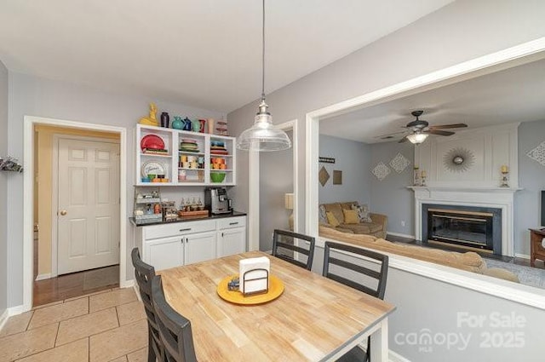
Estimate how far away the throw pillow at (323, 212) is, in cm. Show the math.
Endpoints: (321, 204), (323, 223)
Real size ≈ 40.8 cm
Size in the image = √((323 - 321)² + (223 - 204)²) = 19 px
Focal length ≈ 230 px
Distance from the camera = focal length · real size / size in the image = 230 · 40.8 / 19 = 493.9 cm
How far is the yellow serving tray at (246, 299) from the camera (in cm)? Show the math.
Endpoints: (216, 292), (284, 288)
Real size ≈ 37.3 cm
Size in the image = √((284 - 216)² + (292 - 288)²) = 68 px
Distance from the camera = focal length · real size / size in the image = 230 · 37.3 / 68 = 126.2 cm
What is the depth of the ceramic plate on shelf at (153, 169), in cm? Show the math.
Endpoints: (141, 168), (166, 168)
Real size ≈ 34.0 cm
Size in the image = 166 - 141 = 25 px
Distance from the camera = focal length · real size / size in the image = 230 · 34.0 / 25 = 312.8 cm
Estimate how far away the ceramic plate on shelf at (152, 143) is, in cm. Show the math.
Endpoints: (140, 142), (164, 142)
Real size ≈ 32.5 cm
Size in the image = 164 - 140 = 24 px
Distance from the camera = focal length · real size / size in the image = 230 · 32.5 / 24 = 311.5 cm
